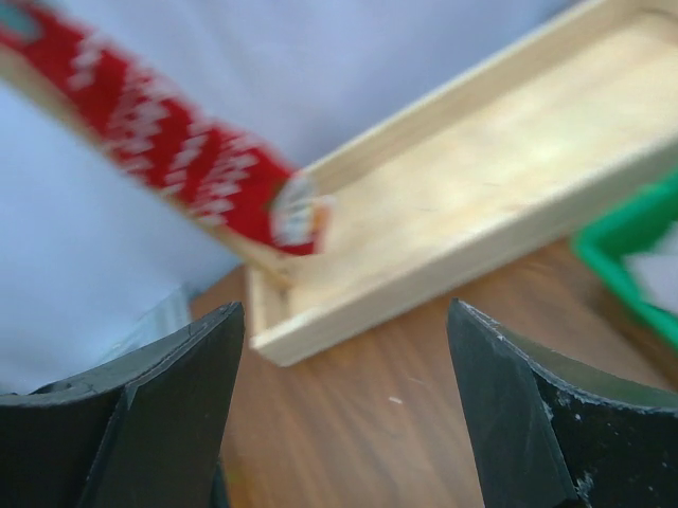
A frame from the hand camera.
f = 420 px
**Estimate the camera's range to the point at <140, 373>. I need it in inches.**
~3in.

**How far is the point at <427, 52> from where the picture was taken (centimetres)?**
~57cm.

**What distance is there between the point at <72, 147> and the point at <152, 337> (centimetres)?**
~27cm.

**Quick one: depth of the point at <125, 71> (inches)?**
~10in.

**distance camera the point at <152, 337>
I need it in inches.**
~24in.

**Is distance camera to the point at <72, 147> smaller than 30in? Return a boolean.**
True

